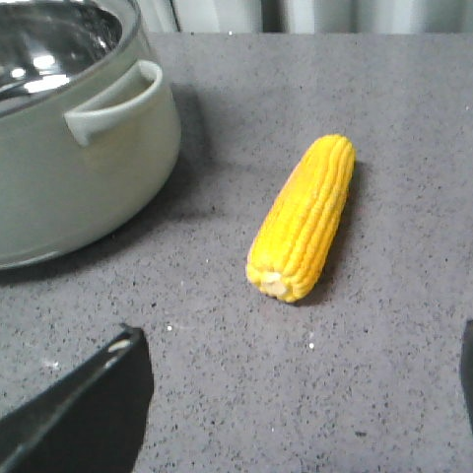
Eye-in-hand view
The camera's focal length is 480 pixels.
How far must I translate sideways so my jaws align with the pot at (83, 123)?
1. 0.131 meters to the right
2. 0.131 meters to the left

2.

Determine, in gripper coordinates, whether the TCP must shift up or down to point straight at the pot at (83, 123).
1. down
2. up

2.

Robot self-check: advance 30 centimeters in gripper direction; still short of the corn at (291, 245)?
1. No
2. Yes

1.

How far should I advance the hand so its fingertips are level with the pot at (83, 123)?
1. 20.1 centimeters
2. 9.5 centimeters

1.

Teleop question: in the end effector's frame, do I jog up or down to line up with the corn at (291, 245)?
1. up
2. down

2.

